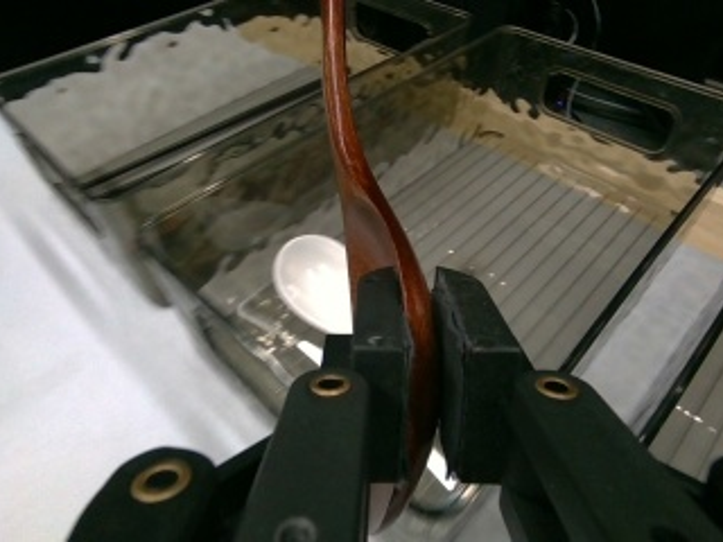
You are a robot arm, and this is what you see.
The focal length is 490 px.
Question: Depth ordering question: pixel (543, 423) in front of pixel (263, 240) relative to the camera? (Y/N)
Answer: Y

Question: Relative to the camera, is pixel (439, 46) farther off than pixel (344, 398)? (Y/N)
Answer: Y

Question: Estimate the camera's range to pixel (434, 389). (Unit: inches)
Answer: 3.3 inches

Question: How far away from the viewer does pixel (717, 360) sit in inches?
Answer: 8.9 inches

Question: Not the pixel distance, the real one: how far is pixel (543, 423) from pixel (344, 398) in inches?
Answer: 1.0 inches

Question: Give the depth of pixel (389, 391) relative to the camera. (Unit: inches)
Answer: 2.8 inches

